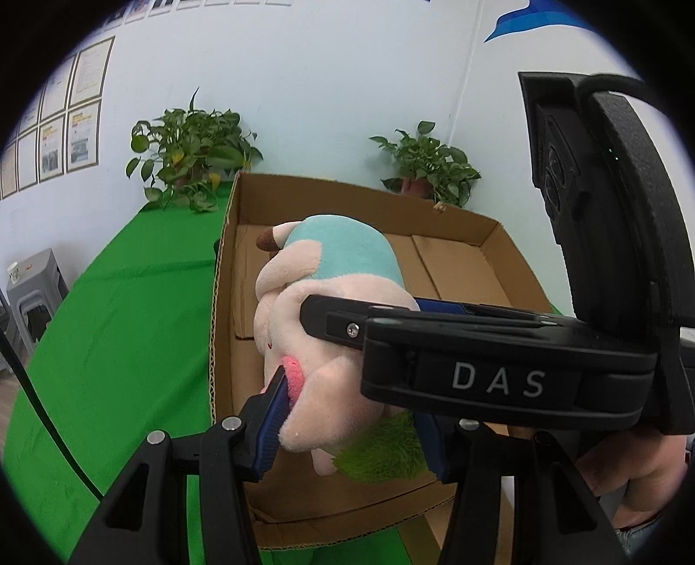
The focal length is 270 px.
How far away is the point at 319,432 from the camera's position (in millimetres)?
86

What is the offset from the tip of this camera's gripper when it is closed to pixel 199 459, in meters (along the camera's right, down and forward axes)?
(-0.044, 0.013, -0.071)

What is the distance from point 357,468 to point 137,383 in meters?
0.27

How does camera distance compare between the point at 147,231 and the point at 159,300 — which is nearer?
the point at 159,300

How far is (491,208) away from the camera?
2.813 ft

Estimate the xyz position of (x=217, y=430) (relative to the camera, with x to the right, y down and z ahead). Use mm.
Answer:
(-41, 41, 69)

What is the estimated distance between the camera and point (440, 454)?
0.06 metres

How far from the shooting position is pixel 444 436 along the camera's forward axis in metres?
0.07

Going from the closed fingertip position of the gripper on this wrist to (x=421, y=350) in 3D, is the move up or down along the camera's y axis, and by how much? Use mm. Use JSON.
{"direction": "up", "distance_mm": 23}

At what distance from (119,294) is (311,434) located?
0.43 m

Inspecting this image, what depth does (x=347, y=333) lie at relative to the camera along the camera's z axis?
9.2 cm

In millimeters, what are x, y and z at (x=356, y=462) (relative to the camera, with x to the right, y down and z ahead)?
(3, 72, 103)

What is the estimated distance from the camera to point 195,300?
35.3 centimetres

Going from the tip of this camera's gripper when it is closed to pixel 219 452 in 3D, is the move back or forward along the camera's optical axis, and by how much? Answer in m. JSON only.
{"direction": "back", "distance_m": 0.071}

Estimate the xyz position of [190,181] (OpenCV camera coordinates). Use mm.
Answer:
(-489, -361, 664)

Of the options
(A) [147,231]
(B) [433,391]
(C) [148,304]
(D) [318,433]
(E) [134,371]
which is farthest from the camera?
(A) [147,231]

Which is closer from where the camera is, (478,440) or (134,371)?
(478,440)

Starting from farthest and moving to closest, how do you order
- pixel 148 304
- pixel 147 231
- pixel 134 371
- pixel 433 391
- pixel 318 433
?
1. pixel 147 231
2. pixel 148 304
3. pixel 134 371
4. pixel 318 433
5. pixel 433 391

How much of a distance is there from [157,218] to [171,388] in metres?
0.54

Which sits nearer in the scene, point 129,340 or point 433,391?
point 433,391

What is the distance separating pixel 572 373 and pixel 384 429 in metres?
0.08

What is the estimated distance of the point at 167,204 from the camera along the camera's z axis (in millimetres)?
635

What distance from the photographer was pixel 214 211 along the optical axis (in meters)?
0.64

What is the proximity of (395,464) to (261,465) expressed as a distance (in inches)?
2.56

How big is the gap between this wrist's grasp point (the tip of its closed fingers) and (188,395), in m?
0.21

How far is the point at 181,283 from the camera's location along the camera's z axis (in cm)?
37.7

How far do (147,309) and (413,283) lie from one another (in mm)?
368
